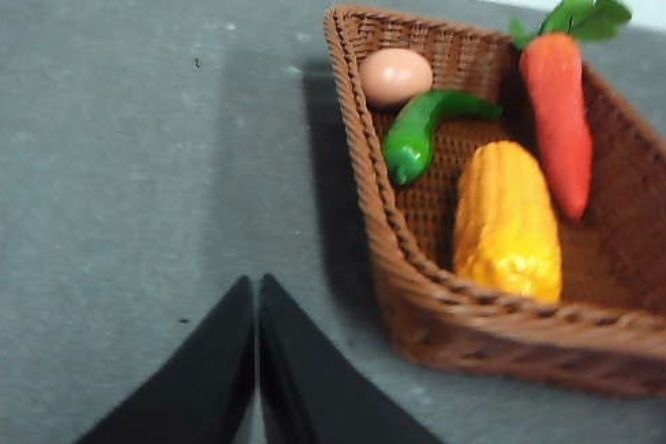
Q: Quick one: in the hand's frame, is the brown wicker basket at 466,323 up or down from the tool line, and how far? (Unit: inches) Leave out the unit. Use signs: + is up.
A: -2.6
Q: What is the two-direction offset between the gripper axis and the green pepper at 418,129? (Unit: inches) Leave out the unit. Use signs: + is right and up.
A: [+3.7, -2.0]
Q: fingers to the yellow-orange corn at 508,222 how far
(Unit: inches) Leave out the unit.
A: 7.5
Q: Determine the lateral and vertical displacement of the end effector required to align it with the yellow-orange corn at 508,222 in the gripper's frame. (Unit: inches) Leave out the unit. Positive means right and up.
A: [+4.4, -2.4]
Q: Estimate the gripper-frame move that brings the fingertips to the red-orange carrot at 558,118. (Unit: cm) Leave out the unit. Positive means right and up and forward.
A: [+19.5, -5.6, +28.0]
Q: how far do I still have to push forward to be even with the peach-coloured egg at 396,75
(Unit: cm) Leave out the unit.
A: 31.6
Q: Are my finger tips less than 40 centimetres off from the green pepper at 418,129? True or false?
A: True
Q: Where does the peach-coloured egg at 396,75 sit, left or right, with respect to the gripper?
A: right
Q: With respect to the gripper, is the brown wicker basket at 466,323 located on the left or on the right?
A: right
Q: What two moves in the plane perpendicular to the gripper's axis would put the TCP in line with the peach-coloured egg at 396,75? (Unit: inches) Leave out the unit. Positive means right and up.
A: [+3.8, -1.4]
